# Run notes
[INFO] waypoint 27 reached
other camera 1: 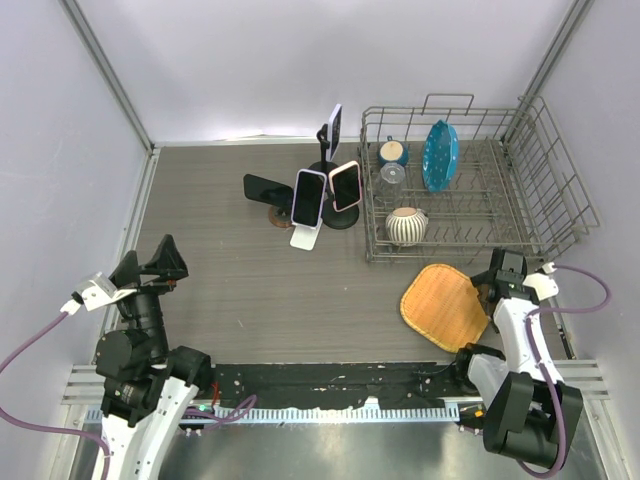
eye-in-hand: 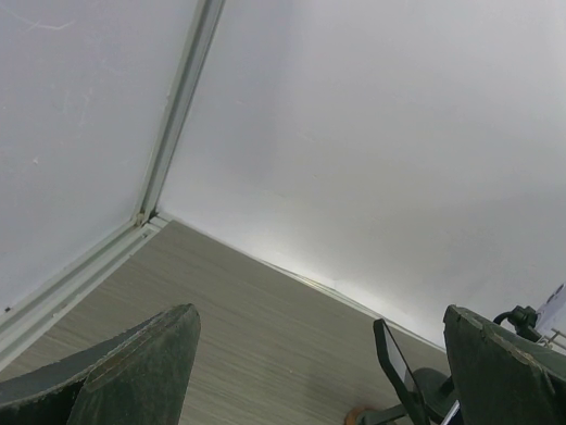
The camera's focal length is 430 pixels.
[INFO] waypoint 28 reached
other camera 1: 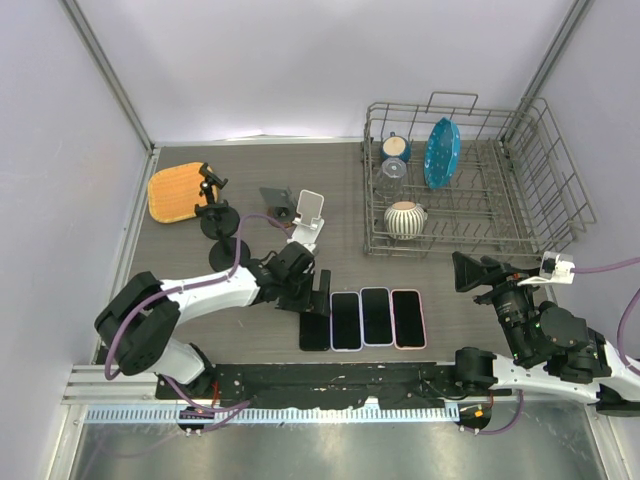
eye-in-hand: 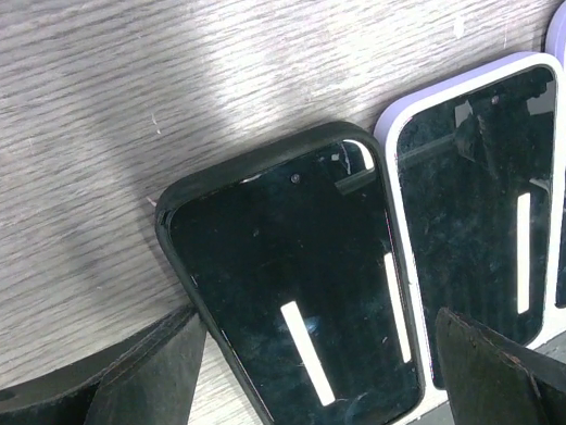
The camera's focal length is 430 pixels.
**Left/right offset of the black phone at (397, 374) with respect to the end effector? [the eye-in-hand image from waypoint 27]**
75 mm to the right

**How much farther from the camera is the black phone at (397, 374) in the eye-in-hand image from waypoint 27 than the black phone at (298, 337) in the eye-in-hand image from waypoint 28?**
293 mm

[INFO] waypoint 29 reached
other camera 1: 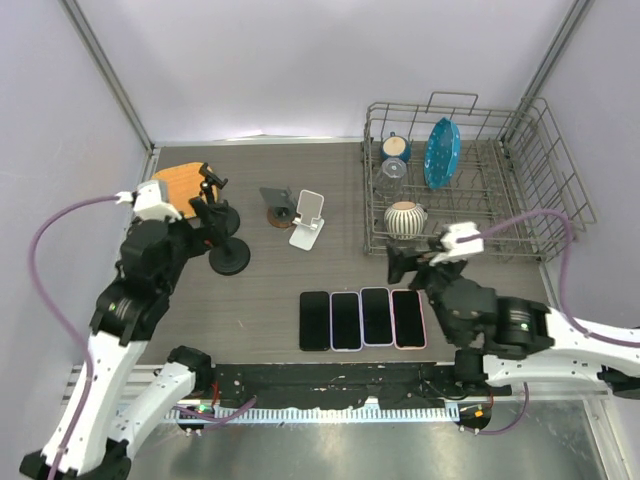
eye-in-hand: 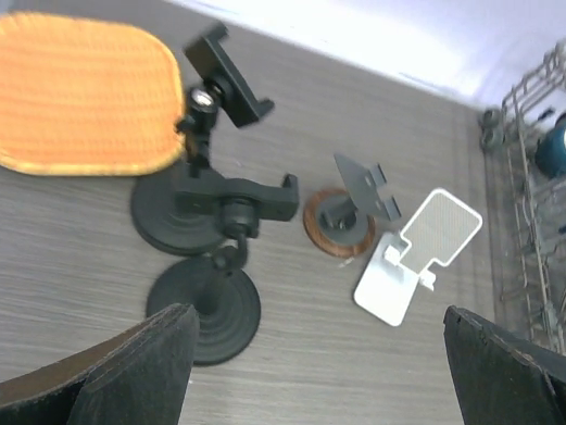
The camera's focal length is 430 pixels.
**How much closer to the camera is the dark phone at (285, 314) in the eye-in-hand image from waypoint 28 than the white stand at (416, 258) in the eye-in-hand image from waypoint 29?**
318 mm

